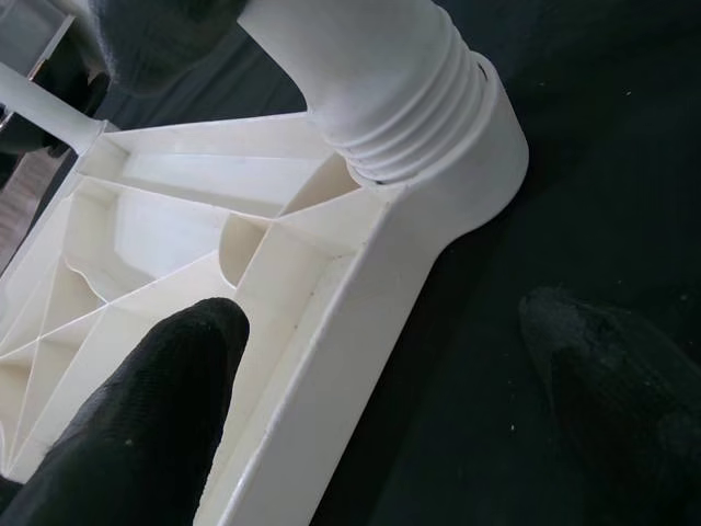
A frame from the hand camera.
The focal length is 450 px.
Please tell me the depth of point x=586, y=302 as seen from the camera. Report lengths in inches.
The camera sees point x=586, y=302 at a depth of 3.2 inches.
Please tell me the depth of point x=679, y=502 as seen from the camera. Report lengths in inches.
The camera sees point x=679, y=502 at a depth of 2.3 inches.
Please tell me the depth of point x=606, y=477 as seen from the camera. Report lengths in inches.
The camera sees point x=606, y=477 at a depth of 2.7 inches.
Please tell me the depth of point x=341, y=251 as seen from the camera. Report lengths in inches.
The camera sees point x=341, y=251 at a depth of 7.8 inches.
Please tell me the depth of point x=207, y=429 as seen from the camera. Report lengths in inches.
The camera sees point x=207, y=429 at a depth of 3.0 inches.
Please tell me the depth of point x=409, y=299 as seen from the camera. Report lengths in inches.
The camera sees point x=409, y=299 at a depth of 6.7 inches.
